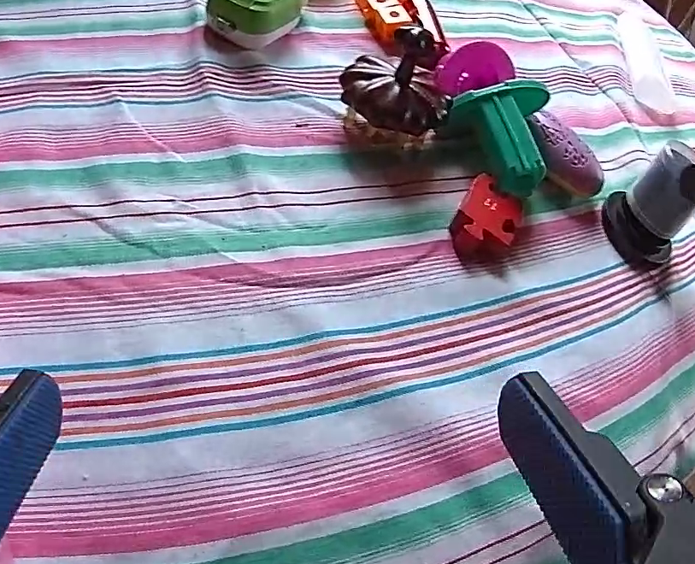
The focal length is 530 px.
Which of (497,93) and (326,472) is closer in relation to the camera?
(326,472)

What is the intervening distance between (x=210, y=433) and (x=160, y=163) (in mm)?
136

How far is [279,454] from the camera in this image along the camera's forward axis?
7.29 inches

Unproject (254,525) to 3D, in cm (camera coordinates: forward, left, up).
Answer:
(16.7, 3.0, -8.6)

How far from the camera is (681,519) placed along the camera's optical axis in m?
0.065

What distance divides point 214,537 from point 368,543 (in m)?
0.054

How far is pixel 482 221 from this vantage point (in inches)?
10.14

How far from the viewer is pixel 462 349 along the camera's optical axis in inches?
9.13

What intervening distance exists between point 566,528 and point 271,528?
0.374ft

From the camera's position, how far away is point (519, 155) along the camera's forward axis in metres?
0.268

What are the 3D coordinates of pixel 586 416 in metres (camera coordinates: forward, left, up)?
(0.227, -0.114, -0.066)

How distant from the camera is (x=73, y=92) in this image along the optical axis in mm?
250

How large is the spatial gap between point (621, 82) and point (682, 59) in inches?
9.08

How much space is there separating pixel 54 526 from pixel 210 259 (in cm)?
12.8

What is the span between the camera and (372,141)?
0.291 metres

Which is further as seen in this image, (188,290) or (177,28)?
(177,28)

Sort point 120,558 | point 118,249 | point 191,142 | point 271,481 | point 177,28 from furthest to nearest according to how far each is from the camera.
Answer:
1. point 177,28
2. point 191,142
3. point 118,249
4. point 271,481
5. point 120,558

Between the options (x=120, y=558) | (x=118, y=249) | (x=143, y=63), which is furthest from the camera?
(x=143, y=63)

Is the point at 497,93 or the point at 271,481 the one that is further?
the point at 497,93

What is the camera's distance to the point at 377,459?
194mm

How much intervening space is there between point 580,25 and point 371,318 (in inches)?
17.66

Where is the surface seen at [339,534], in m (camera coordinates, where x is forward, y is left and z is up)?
(0.174, 0.000, -0.091)

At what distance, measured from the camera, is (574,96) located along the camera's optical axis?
0.383 meters
